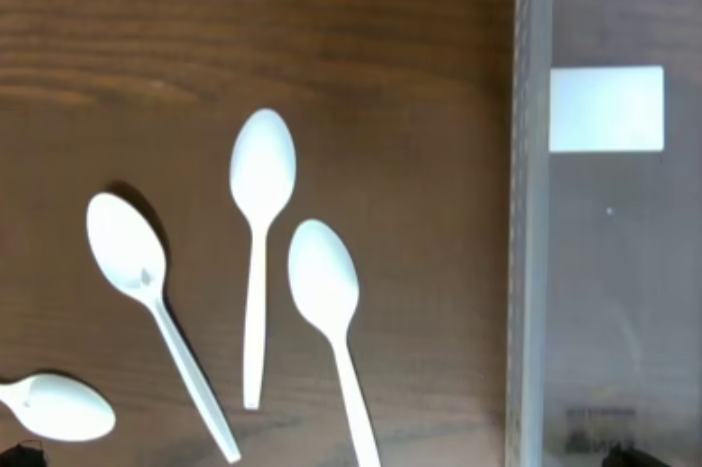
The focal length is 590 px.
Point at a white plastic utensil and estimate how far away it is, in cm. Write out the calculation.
Position in the image: (264, 164)
Endpoints: (263, 109), (263, 363)
Size in pixels = 363 - 109 = 254 px
Physical size ≈ 14.4 cm
Depth = focal length * physical size / size in pixels = 590 * 14.4 / 254 = 33.4 cm
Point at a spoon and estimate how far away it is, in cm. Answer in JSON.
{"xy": [64, 410], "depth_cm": 34.1}
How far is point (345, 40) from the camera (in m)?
0.328
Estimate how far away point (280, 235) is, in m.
0.332
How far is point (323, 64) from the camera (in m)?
0.329
